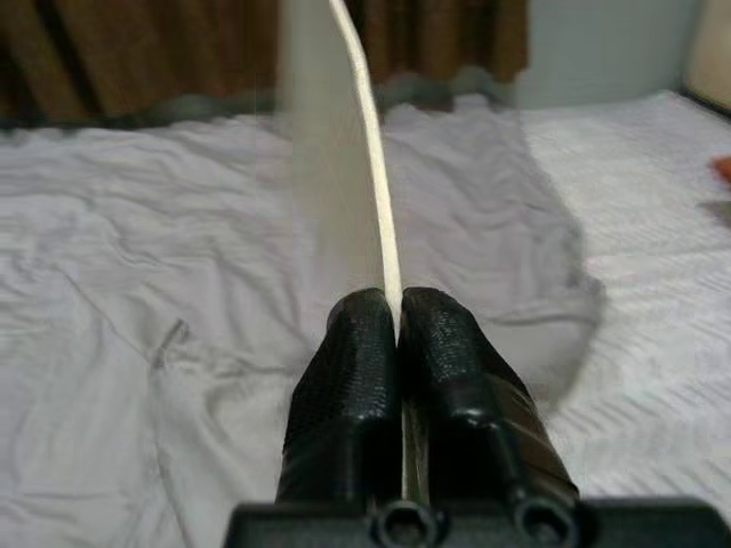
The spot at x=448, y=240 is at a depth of 24.5 inches.
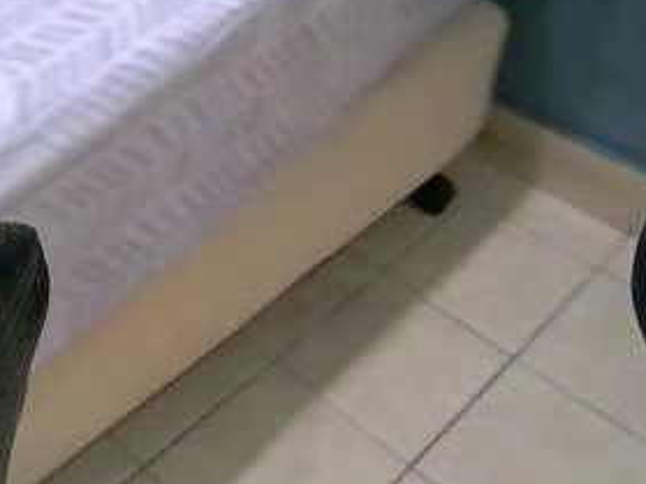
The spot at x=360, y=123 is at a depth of 35.9 inches.
